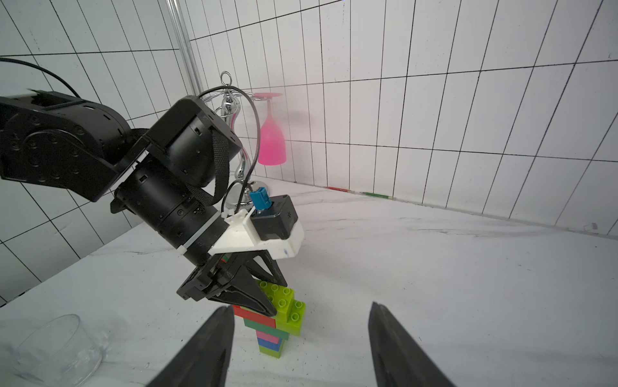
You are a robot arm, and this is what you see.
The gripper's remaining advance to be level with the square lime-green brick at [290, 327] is 4.2 inches.
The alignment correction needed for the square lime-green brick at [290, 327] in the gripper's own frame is 0.5 inches left and 6.6 inches down.
